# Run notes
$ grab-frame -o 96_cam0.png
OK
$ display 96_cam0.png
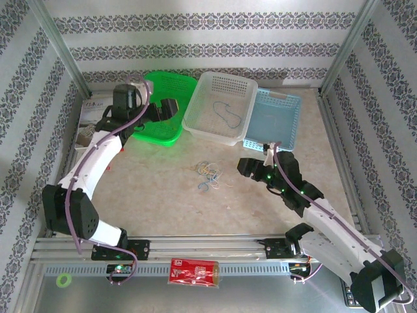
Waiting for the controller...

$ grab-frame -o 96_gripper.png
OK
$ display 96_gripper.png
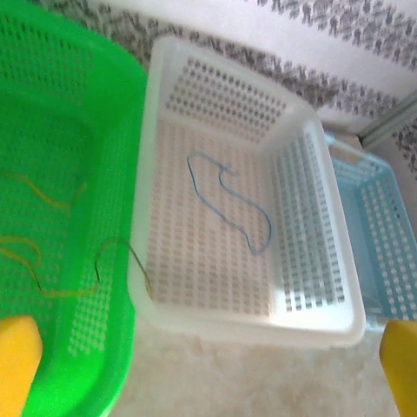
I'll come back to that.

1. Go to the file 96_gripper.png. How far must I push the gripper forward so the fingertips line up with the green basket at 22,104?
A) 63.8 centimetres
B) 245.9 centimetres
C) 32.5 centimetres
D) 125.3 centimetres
C) 32.5 centimetres
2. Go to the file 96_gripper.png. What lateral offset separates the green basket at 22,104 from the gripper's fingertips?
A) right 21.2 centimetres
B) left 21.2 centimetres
B) left 21.2 centimetres
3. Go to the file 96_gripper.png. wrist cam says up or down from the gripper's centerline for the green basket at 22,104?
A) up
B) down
A) up
